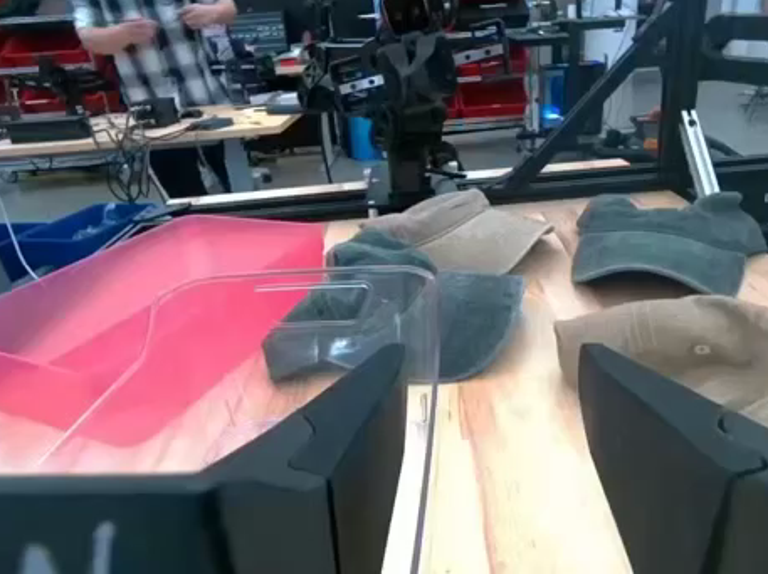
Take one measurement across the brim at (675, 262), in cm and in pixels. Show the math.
Actual size ≈ 15.2 cm
Edges: (575, 254), (742, 268)
Size in pixels = sqrt((742 - 575)^2 + (268 - 254)^2) = 168 px
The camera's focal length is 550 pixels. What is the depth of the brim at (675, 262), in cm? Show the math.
Depth = focal length * actual size / size in pixels = 550 * 15.2 / 168 = 49.8 cm
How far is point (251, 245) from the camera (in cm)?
58.0
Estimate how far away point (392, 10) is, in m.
0.552
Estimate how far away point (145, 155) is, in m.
2.117
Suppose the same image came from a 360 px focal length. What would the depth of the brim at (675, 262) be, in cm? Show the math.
Depth = focal length * actual size / size in pixels = 360 * 15.2 / 168 = 32.6 cm
